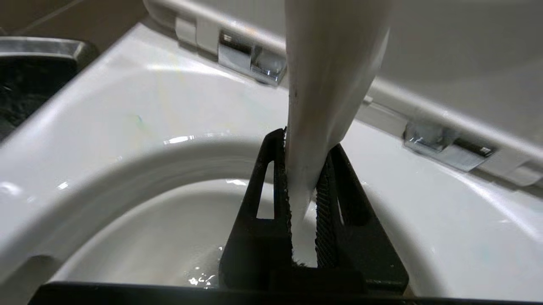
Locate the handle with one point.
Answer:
(330,76)

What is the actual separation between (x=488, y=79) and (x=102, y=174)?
0.870 feet

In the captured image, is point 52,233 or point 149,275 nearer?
point 52,233

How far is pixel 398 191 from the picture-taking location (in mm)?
207

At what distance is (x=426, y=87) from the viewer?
0.628 ft

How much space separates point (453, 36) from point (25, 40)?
0.537 meters

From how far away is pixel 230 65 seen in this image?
0.244 metres

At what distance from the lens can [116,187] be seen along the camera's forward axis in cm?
20.7

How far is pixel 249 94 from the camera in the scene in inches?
9.18

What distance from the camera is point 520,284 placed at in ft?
0.603

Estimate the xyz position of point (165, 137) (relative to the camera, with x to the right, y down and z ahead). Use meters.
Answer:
(-0.080, -0.013, 0.205)

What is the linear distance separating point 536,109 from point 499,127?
0.070ft

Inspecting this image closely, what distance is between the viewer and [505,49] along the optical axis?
0.520 feet

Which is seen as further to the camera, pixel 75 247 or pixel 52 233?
pixel 75 247

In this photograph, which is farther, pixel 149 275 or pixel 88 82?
pixel 149 275

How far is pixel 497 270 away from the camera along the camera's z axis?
0.612ft

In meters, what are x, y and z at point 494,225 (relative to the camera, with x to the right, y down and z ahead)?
(0.168, 0.053, 0.202)

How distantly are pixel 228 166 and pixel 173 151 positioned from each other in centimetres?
5.1
